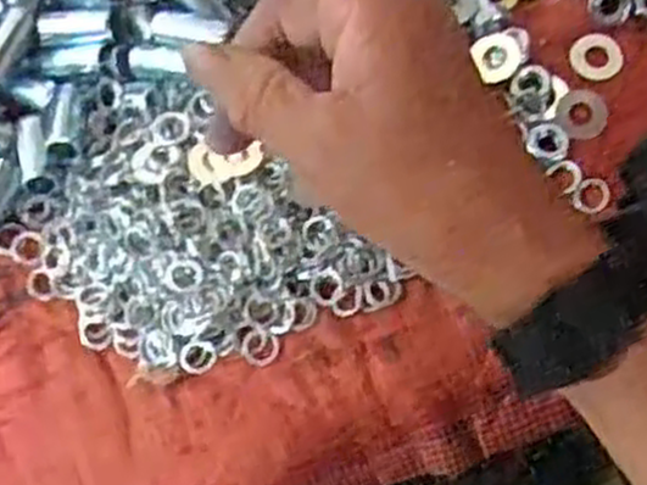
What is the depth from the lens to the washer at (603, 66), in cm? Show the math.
Edges: (568, 57), (624, 57)
Physical span across the view ~ 2.3 cm
Span in the image = 624 - 568 = 56 px
Focal length ~ 980 px
Depth = focal length * physical span / span in the image = 980 * 2.3 / 56 = 40.2 cm
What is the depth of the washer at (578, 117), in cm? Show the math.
Edges: (555, 114), (608, 114)
Physical span across the view ~ 2.2 cm
Span in the image = 608 - 555 = 53 px
Depth = focal length * physical span / span in the image = 980 * 2.2 / 53 = 40.7 cm
